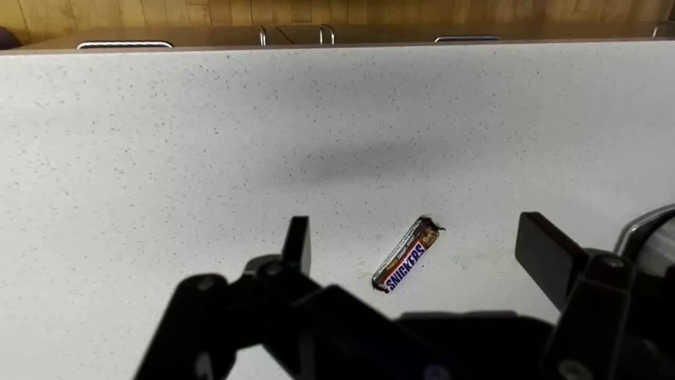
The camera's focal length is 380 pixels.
Okay, the packet near [406, 255] versus the surface at [121, 92]: which one's closer to the camera?
Answer:
The surface at [121, 92].
For the surface at [430, 205] and the surface at [247, 187], whose distance to the camera is larger?
Answer:
The surface at [430, 205].
Looking at this photo, is the surface at [179, 104] farther from the camera than the surface at [321, 250]? (Y/N)
Answer:
N.
The surface at [413, 263] — depth?
Answer:
0.500 m.
